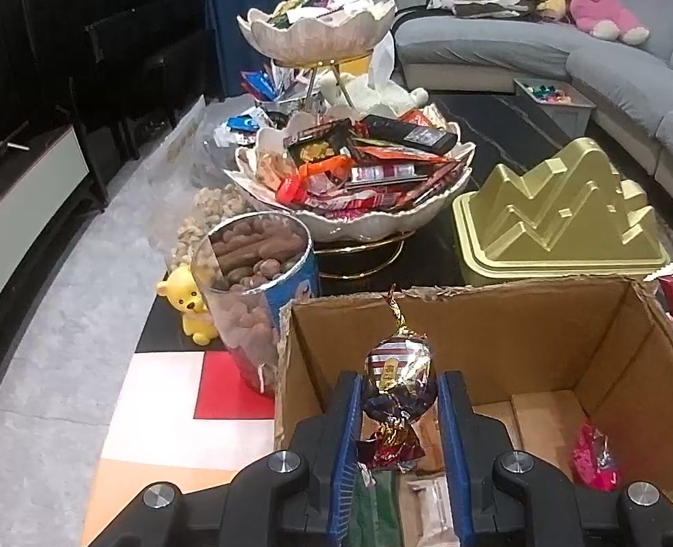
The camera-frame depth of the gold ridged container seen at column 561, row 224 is 30.1cm.
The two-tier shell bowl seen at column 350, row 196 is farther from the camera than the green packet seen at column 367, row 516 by 16.1cm.
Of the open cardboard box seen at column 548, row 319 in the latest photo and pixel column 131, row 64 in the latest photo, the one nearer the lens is the open cardboard box seen at column 548, row 319 in the latest photo.
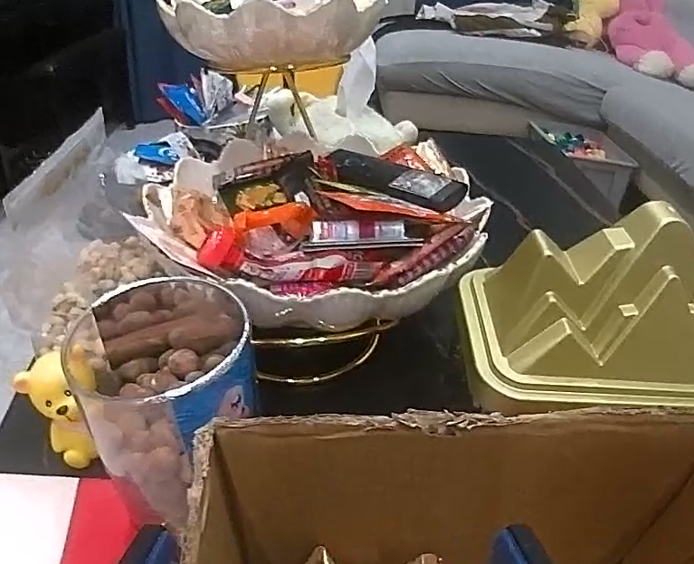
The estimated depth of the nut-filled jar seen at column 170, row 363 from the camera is 29.3cm.
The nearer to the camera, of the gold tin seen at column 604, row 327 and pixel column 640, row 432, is pixel column 640, row 432.
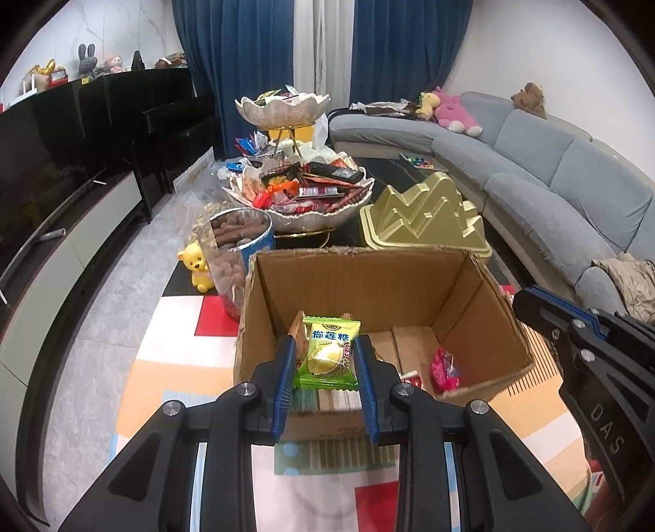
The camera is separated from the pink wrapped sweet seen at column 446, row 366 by 25.4cm.
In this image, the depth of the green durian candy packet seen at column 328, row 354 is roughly 11.1cm.
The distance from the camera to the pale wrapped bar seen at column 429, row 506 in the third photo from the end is 25.2cm.
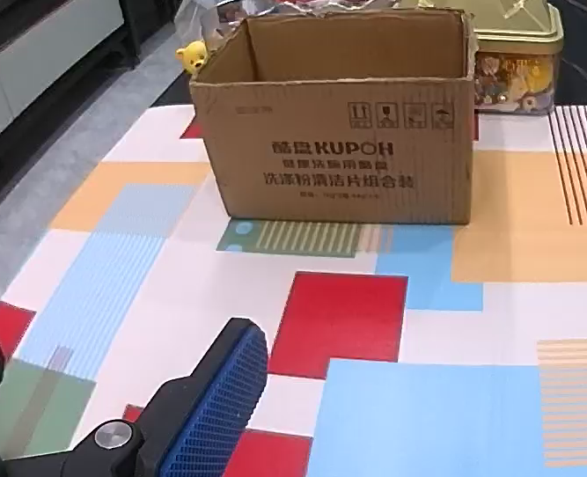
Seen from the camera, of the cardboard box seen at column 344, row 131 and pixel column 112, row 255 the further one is pixel column 112, row 255.
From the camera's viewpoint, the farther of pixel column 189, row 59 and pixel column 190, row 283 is pixel column 189, row 59.
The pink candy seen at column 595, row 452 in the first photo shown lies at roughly 23.9cm from the camera.
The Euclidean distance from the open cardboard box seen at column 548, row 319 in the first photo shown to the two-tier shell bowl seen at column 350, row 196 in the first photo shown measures 23.4cm.
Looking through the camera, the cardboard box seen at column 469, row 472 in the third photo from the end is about 21.5cm away.
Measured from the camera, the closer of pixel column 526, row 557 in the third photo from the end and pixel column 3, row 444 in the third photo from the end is pixel column 526, row 557 in the third photo from the end.
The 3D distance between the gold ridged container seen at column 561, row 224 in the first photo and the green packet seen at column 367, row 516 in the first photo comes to 27.0cm.
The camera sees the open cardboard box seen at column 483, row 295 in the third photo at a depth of 22.5cm.
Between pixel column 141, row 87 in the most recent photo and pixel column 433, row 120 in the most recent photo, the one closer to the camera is pixel column 433, row 120 in the most recent photo.
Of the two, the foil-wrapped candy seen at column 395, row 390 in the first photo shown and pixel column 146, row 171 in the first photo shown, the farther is pixel column 146, row 171 in the first photo shown.
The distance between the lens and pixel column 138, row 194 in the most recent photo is 60.1cm.
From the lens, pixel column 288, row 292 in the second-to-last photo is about 26.7cm away.
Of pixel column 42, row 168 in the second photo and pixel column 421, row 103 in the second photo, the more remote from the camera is pixel column 421, row 103 in the second photo.
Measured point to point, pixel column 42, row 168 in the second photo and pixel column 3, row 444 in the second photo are 21.4cm apart.
